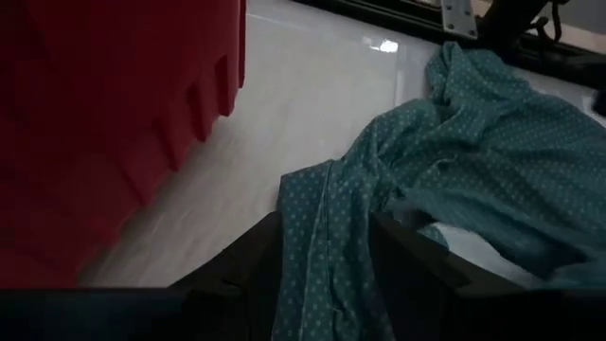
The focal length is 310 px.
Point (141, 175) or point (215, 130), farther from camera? point (215, 130)
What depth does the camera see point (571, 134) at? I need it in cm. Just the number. 34.5
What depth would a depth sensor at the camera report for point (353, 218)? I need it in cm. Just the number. 23.8
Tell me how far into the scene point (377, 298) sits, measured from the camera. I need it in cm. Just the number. 21.0
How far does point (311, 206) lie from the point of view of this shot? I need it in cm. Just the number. 23.7
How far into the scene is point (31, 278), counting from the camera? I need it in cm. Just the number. 13.5
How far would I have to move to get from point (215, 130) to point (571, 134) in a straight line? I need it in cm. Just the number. 39.3
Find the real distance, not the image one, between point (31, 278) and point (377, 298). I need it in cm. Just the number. 19.1
